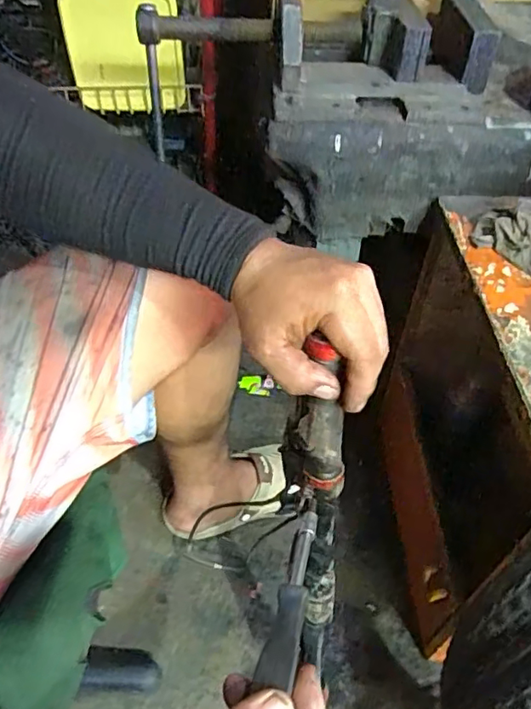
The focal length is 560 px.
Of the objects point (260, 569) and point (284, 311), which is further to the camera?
point (260, 569)

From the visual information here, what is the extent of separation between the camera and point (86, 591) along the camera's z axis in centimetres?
54.8

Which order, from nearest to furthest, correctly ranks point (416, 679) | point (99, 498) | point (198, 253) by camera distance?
point (198, 253) → point (99, 498) → point (416, 679)

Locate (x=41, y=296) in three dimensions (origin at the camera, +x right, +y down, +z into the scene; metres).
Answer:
(-0.189, -0.048, 0.481)

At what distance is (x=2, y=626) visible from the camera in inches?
20.16

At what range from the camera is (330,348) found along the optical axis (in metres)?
0.374

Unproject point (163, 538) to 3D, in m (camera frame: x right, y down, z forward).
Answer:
(-0.162, 0.293, 0.896)

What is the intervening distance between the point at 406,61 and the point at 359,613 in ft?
2.475

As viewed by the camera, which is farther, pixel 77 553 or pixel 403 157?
pixel 403 157

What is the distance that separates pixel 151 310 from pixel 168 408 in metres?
0.168

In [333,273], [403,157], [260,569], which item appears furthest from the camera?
[260,569]

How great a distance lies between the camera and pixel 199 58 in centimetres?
101.6

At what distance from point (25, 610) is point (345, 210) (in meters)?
0.573

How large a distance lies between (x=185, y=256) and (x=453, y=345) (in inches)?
21.78

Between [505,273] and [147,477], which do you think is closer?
[505,273]

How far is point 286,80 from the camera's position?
66.1 centimetres

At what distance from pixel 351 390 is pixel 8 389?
10.81 inches

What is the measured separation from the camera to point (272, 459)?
2.934 ft

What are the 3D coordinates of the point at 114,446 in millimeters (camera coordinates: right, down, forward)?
(-142, 87, 533)

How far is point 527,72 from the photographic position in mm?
804

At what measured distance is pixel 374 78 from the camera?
2.199 ft

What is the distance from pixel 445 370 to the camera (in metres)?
0.875

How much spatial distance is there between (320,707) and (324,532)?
0.200 metres
